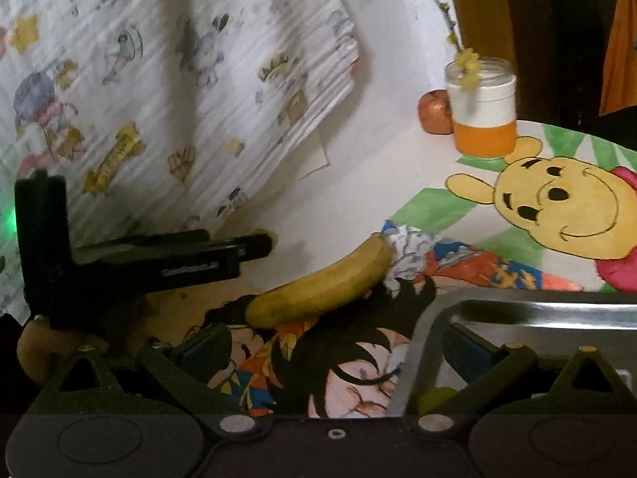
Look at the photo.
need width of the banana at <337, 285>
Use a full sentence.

The width across the banana at <337, 285> works out to 30 millimetres.

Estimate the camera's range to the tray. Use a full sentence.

Relative to the camera, the tray sits at a depth of 204 millimetres.

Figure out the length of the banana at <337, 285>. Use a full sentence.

At its longest, the banana at <337, 285> measures roughly 128 millimetres.

